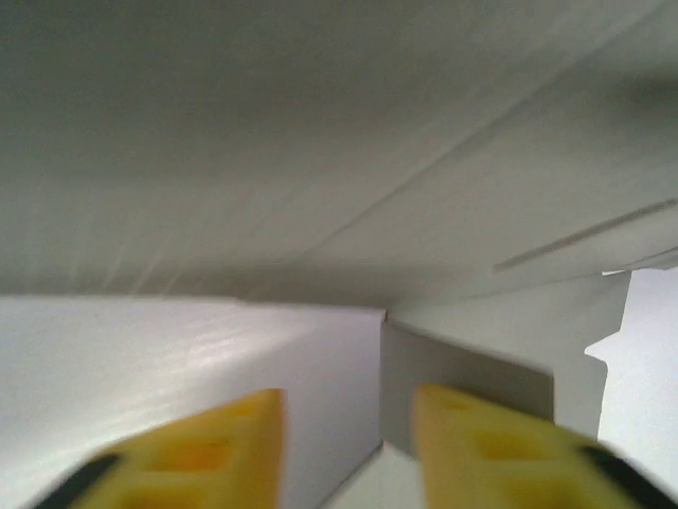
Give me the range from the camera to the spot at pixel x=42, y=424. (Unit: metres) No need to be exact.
I'd estimate 0.12 m.
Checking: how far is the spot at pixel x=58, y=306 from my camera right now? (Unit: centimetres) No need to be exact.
About 12 cm.
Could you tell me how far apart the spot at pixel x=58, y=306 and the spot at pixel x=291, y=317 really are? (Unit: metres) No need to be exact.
approx 0.08 m
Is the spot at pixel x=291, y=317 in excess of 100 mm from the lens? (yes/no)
Yes.
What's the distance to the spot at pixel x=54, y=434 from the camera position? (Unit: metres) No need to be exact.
Around 0.12 m.
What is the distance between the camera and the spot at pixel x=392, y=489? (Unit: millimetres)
Its depth is about 182 mm.
